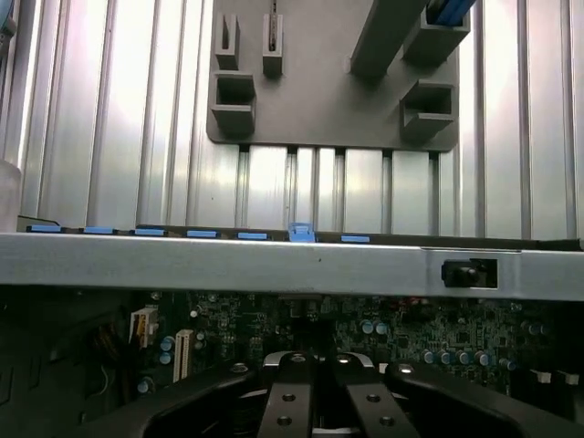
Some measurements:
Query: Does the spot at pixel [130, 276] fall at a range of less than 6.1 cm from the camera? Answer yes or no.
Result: no
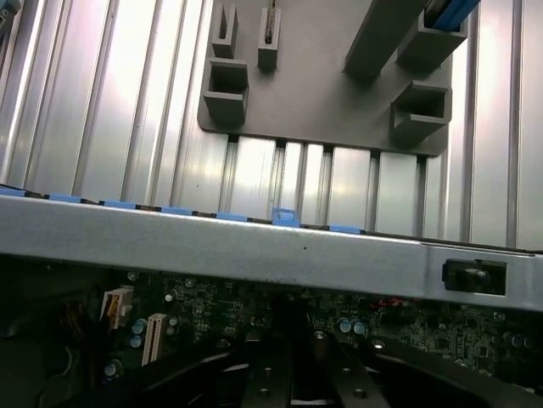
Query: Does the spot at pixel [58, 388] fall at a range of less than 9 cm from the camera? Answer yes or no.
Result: no
